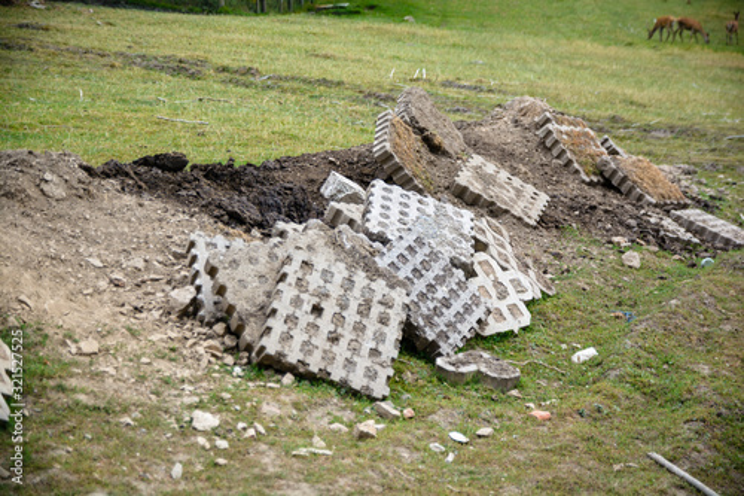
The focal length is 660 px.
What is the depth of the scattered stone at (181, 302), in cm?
644.1
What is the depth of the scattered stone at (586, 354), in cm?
767.8
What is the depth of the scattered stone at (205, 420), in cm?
511.3
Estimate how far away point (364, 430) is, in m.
5.430
